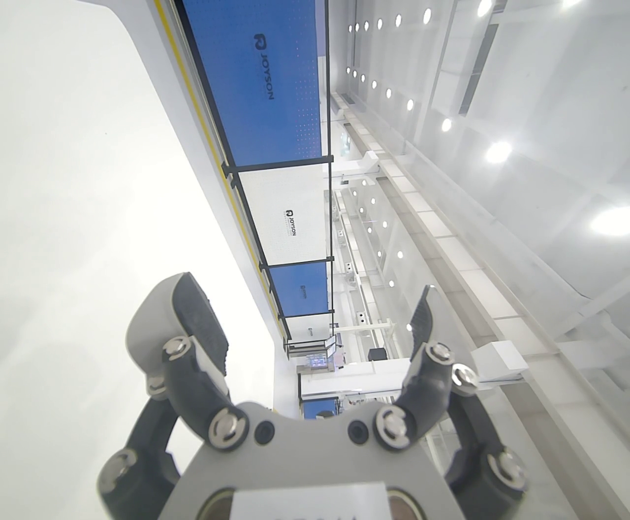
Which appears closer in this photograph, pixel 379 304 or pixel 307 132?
pixel 307 132

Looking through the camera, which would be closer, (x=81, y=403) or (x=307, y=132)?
(x=81, y=403)

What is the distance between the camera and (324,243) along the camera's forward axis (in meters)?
2.842

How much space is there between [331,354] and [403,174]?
6.727 m

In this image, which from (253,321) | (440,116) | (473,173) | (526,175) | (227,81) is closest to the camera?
(253,321)

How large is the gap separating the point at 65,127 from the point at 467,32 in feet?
28.215

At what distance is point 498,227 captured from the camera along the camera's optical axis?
5247 millimetres

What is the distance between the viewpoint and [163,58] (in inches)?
53.95

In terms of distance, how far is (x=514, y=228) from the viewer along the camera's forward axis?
4.923 metres

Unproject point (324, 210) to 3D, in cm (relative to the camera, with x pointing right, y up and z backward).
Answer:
(12.2, 75.5, -257.0)

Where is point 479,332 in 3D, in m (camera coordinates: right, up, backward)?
(4.203, -1.447, -5.601)

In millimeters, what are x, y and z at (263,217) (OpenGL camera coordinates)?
(-592, 676, -2581)

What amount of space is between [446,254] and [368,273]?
2971 mm

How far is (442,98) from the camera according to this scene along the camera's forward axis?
20.118ft

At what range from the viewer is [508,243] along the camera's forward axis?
5.086 m

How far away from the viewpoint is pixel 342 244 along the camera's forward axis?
9057 mm

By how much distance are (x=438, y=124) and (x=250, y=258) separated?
280.10 inches

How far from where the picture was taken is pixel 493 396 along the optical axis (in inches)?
193.28

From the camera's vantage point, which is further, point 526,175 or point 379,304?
point 379,304

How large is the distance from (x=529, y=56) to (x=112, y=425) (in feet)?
24.554

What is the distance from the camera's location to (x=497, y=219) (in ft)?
17.209

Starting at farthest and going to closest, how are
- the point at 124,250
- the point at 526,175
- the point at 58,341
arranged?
the point at 526,175, the point at 124,250, the point at 58,341

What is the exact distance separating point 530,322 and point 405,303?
2.977 meters
